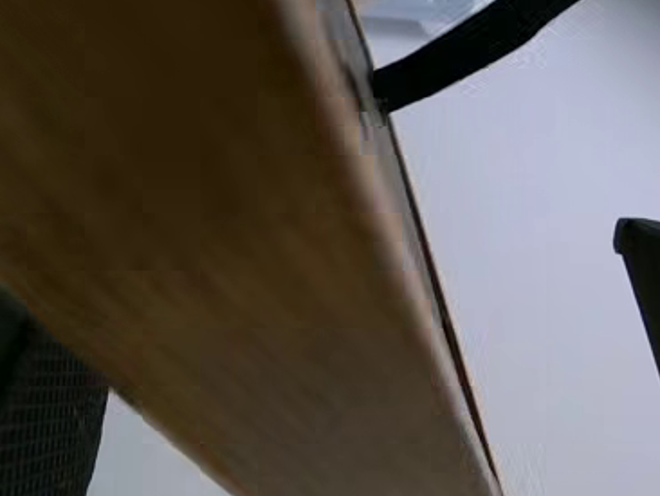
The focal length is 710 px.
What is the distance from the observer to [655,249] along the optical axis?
0.094 metres

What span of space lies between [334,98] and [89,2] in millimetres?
17

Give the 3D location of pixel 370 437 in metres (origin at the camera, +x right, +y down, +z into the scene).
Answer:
(0.004, 0.019, 0.075)

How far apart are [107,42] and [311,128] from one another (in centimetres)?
1.5

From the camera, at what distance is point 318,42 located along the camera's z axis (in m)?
0.046

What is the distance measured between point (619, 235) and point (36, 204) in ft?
0.269

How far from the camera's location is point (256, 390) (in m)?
0.064

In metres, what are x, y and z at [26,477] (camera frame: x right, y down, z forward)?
(-0.029, 0.022, 0.069)

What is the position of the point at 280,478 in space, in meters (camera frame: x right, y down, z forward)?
(-0.005, 0.024, 0.078)

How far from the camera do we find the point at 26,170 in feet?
0.167

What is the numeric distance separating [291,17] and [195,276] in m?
0.022

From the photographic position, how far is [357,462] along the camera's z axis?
0.079m

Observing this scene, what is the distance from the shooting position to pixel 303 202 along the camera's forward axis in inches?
2.02

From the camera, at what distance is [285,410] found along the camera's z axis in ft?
0.221

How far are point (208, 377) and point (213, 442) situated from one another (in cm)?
1.0

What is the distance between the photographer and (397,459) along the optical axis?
80 mm

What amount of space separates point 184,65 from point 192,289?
0.019 metres

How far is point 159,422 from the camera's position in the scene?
0.218 feet
